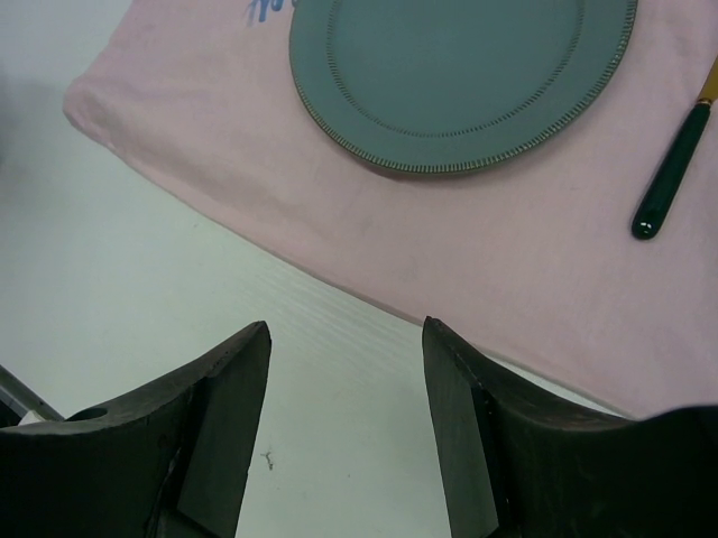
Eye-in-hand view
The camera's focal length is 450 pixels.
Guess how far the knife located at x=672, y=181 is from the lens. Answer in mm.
Looks like 245 mm.
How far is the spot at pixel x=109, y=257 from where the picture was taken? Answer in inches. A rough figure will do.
The spot at pixel x=109, y=257 sits about 14 in away.
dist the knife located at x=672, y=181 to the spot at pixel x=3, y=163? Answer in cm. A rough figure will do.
That's roughly 54 cm.
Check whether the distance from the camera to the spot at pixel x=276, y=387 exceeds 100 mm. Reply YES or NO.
YES
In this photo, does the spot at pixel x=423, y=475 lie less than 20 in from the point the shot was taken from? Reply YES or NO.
YES
